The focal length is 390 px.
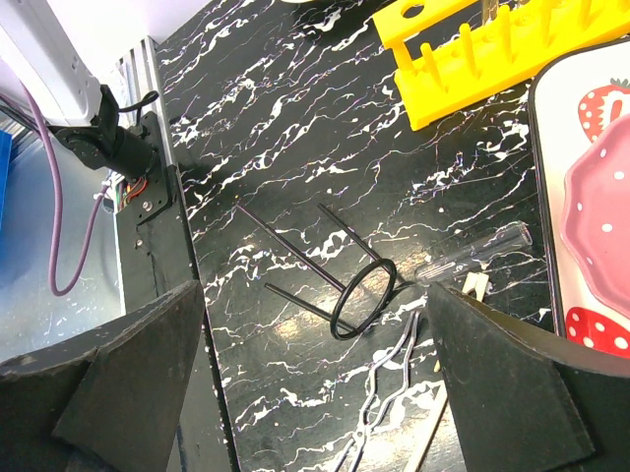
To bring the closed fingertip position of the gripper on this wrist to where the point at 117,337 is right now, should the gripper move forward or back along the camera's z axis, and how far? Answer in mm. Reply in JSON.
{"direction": "back", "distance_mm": 60}

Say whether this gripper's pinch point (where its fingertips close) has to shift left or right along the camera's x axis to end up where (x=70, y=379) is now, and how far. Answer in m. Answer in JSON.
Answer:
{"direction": "left", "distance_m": 0.043}

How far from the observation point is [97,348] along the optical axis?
0.08 metres

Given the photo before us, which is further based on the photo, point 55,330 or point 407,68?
point 55,330

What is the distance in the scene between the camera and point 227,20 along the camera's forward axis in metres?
0.63

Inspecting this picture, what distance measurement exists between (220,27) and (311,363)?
560mm

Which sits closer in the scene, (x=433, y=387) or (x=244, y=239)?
(x=433, y=387)

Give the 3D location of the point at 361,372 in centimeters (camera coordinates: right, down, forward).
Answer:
(4.0, 12.2, 35.5)

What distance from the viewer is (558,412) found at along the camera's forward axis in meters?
0.07

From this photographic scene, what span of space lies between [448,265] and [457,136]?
13.4 cm

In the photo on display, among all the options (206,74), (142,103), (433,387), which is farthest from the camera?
(206,74)

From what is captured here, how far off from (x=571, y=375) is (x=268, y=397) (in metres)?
0.37

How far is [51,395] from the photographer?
64mm

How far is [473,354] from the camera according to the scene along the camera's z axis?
4.09 inches

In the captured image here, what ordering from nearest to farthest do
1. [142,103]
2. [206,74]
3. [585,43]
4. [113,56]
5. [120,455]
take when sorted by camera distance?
[120,455] → [585,43] → [142,103] → [206,74] → [113,56]

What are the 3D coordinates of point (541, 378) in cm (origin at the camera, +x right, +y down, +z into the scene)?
(4.2, 2.6, 7.3)

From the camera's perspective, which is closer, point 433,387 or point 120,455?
point 120,455

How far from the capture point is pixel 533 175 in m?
0.34

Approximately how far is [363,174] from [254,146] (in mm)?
169

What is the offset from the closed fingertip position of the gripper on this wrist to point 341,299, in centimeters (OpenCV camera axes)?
(1.9, 2.7, 15.2)

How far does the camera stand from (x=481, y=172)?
36.2 cm

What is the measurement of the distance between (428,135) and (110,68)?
2.241ft

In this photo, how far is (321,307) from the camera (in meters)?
0.39

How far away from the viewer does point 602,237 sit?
29.0 cm

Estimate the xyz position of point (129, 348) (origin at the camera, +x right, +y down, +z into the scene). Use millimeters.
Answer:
(-44, 25, 90)

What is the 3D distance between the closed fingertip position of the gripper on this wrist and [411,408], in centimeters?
23.1

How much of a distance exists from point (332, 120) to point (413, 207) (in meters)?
0.16
